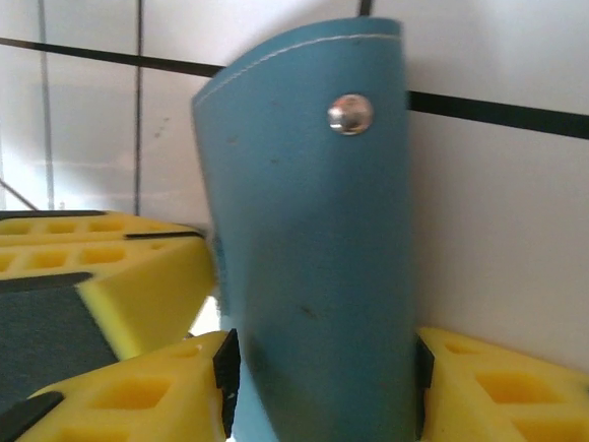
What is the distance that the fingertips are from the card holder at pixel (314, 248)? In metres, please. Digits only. 0.033
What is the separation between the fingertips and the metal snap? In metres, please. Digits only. 0.056
